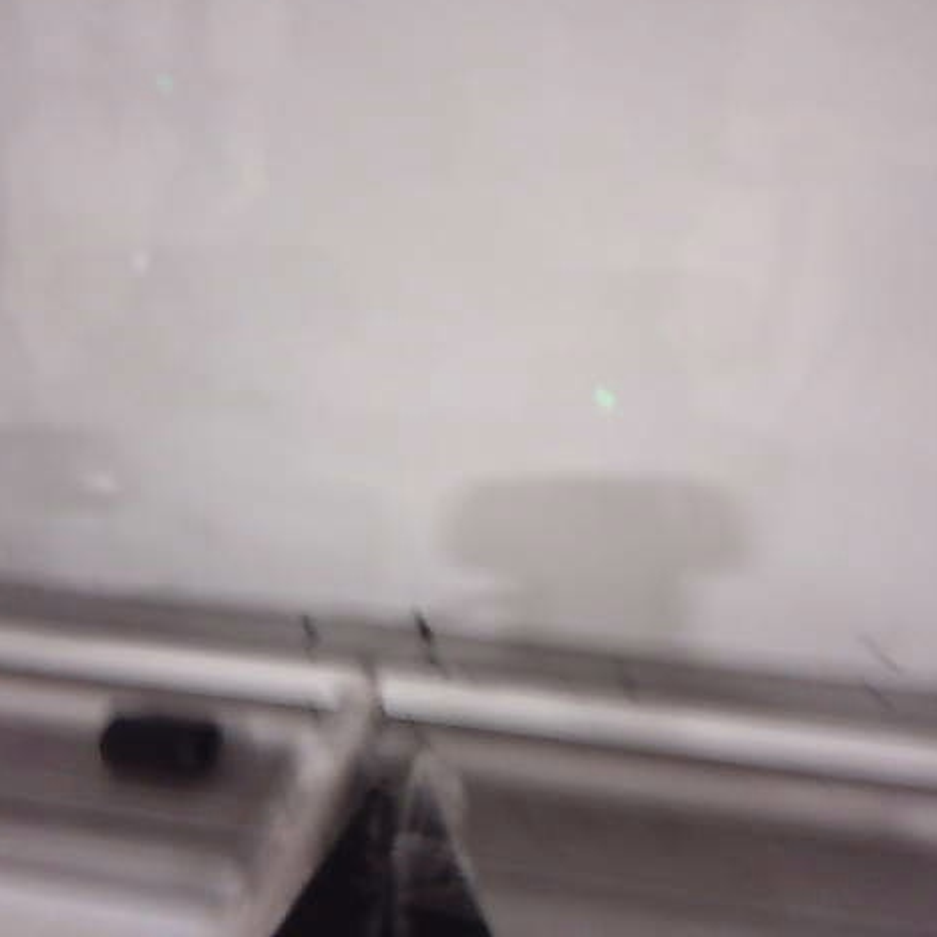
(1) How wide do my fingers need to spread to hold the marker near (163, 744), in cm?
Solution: 2.2 centimetres
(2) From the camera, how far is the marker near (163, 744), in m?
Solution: 0.286 metres
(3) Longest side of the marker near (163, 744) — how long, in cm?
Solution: 3.8 centimetres
